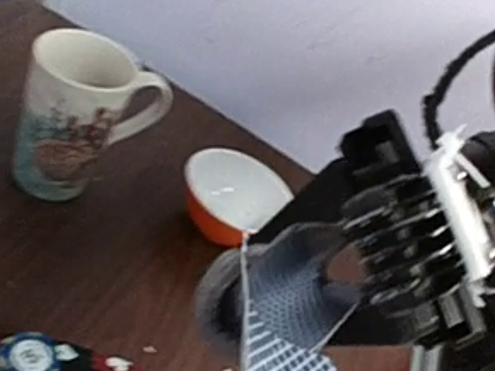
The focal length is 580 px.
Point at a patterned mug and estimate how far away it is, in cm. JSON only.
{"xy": [69, 111], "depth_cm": 44.1}
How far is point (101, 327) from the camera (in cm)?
45.2
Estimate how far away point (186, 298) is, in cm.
51.6
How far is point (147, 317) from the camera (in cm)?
48.0
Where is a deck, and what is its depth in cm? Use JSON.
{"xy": [302, 286], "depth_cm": 20.1}
